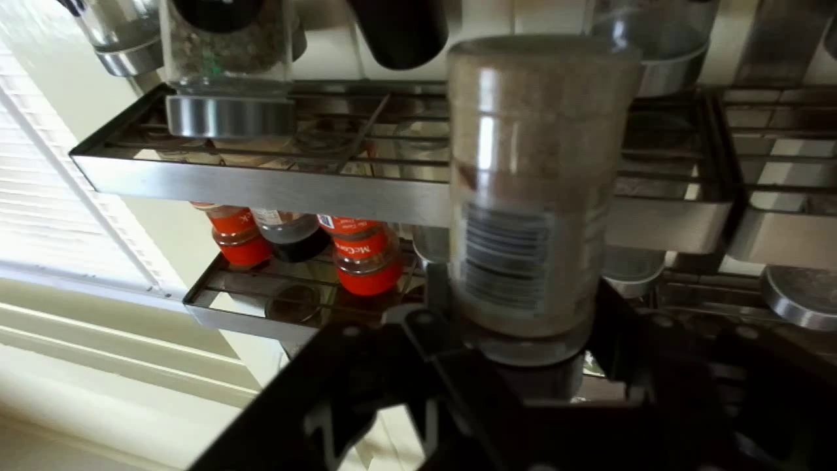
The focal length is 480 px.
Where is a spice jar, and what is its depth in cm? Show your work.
Position in the image: (367, 252)
Edges: (333, 259), (396, 238)
Apparent size = √((396 − 333)² + (259 − 238)²) = 66 px
Physical size ≈ 4.2 cm
Distance from the camera = focal length × physical size ÷ apparent size = 480 × 4.2 ÷ 66 = 30.5 cm
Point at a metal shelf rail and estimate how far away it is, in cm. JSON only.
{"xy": [388, 195], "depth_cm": 20.4}
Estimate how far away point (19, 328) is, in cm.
87.0
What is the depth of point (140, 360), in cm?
78.5
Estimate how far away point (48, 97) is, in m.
0.323
